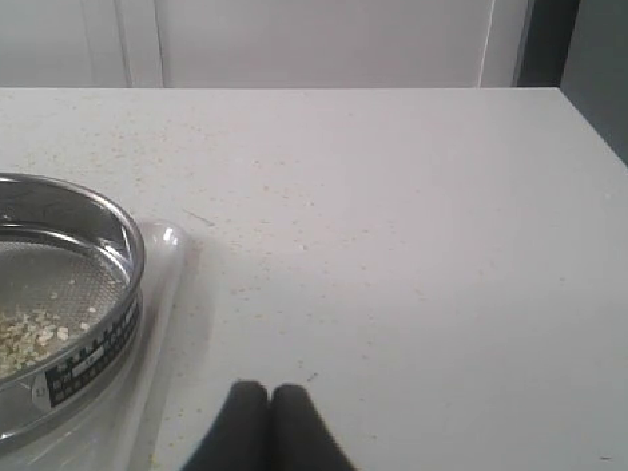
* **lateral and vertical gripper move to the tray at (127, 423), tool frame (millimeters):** left: 70, then down: 129
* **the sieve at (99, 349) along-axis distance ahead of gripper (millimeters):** 201
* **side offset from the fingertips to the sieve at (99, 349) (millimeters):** left: 85
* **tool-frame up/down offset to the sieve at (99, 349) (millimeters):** down: 94
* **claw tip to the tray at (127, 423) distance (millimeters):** 238
